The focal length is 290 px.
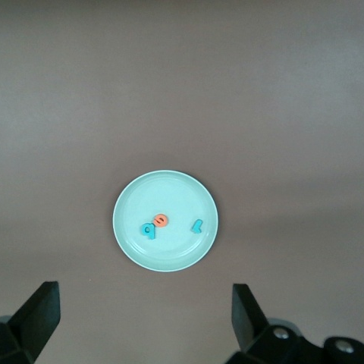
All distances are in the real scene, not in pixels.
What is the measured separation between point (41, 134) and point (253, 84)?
1.336 feet

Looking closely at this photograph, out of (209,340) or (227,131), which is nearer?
(227,131)

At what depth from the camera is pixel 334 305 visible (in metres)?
0.616

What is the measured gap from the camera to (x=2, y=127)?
541 millimetres

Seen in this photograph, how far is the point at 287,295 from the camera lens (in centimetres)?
60.9

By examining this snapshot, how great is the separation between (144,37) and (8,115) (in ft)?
0.961

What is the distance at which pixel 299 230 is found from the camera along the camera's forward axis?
1.933 feet

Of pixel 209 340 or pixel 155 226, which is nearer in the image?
pixel 155 226

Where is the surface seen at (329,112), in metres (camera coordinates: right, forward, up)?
(0.274, 0.557, 0.129)

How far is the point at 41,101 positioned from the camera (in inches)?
21.10

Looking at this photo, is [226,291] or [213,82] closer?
[213,82]

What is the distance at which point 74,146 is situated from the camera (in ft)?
1.804

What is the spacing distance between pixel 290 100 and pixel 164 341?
54.9cm

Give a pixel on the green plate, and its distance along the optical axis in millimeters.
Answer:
(140, 193), 562 millimeters

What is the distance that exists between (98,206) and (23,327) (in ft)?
1.543

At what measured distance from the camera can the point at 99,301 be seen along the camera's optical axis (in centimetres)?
60.1

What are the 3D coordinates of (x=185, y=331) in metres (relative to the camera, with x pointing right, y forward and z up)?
(0.007, 0.616, -0.316)

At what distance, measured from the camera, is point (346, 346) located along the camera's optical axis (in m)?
0.097
